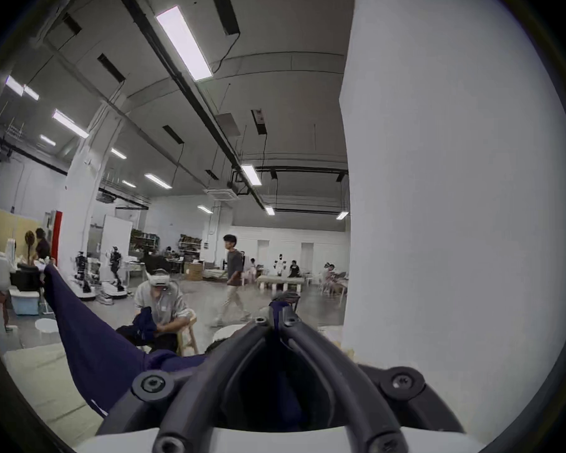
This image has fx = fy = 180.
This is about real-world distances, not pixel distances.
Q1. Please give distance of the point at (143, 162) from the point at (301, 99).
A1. 762 centimetres.

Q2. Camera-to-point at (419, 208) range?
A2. 50 centimetres.

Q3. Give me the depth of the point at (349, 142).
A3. 140 centimetres.

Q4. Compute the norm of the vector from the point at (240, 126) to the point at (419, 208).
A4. 592 centimetres.

